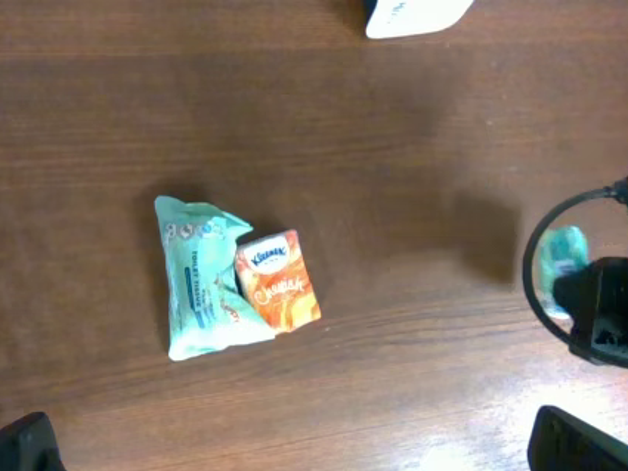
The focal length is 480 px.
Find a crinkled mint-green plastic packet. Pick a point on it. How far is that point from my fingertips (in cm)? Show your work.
Where the fingertips would meet: at (292, 436), depth ≈ 9.5 cm
Crinkled mint-green plastic packet: at (214, 319), depth ≈ 35.5 cm
Ahead = object depth - fingertip depth = 35.5 - 9.5 = 26.0 cm
Right of the fingertips ≈ -6.0 cm
Down from the fingertips ≈ 0.6 cm
Total distance = √(ahead² + right² + down²) = √(26.0² + (-6.0)² + 0.6²) = 26.7 cm
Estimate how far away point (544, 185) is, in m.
0.459
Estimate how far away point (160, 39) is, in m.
0.383
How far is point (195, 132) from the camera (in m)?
0.391
